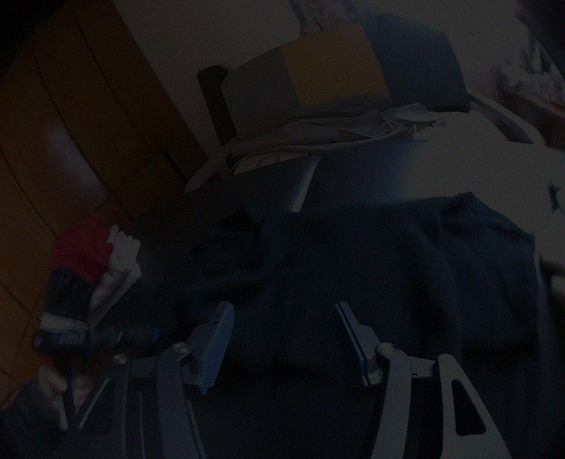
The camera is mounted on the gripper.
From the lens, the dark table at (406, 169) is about 28 cm away.
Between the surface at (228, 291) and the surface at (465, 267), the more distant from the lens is the surface at (228, 291).
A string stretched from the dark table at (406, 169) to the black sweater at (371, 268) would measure 21 cm.
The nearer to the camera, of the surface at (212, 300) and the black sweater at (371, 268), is the black sweater at (371, 268).
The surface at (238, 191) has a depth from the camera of 45 cm.
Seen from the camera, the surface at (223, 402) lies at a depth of 15 cm.
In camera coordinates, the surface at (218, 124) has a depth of 110 cm.
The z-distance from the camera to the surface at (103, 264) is 33 cm.
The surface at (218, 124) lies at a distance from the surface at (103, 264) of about 108 cm.
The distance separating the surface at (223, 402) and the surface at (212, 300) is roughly 10 cm.
